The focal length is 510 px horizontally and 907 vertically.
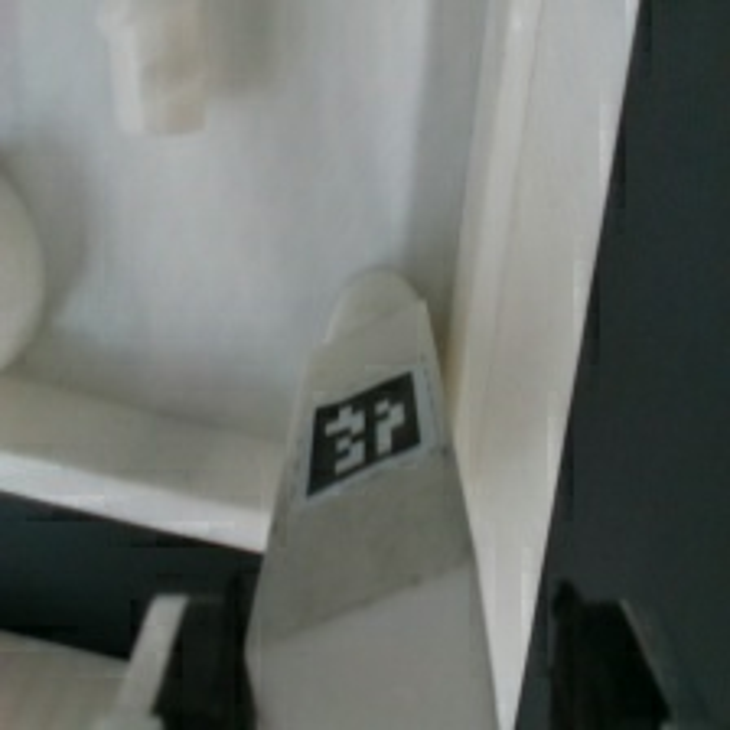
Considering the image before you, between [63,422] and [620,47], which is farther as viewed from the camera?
[63,422]

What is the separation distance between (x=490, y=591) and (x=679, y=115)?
9.1 cm

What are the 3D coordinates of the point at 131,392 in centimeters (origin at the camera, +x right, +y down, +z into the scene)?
(-7.2, 0.6, 15.6)

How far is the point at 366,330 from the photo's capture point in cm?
12.5

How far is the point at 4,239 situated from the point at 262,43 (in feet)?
0.253

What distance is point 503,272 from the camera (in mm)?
122

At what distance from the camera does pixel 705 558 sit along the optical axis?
171mm

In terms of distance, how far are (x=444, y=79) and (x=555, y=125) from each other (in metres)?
0.034

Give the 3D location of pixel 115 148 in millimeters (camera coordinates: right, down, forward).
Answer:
(-70, -33, 142)

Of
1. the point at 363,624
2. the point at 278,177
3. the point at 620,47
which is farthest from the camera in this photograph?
the point at 278,177

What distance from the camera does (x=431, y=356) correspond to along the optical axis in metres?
0.107

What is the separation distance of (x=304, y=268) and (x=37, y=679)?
116 mm

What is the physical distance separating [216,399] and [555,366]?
9.7cm

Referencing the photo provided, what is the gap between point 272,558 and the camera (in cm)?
8.0

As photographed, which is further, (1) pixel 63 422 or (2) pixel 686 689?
(1) pixel 63 422

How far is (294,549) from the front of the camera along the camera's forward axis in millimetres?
80

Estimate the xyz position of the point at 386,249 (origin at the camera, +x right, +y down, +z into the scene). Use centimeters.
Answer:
(0.5, -1.8, 14.7)

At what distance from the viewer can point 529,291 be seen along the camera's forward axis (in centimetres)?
12.3

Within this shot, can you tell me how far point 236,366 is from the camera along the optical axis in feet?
0.505

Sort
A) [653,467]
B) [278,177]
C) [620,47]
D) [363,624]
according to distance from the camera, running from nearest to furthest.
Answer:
[363,624] < [620,47] < [278,177] < [653,467]

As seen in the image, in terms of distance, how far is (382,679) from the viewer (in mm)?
69

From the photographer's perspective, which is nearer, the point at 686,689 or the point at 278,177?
the point at 686,689

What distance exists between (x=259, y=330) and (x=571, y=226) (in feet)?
0.285
